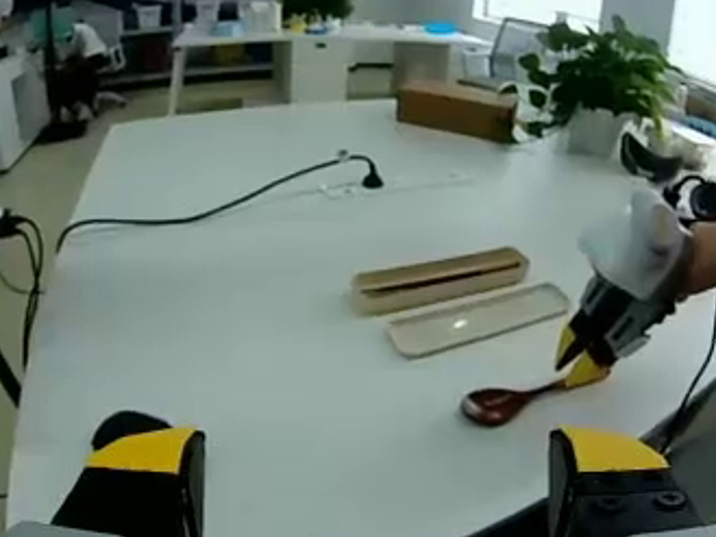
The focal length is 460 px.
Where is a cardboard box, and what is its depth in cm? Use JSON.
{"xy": [438, 105], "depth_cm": 113.6}
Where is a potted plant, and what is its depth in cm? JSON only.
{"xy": [597, 79], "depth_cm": 103.2}
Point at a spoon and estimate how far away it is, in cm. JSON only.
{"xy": [490, 405], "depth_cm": 39.3}
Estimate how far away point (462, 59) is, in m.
3.548
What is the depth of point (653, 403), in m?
0.408
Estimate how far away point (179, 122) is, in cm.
109.9
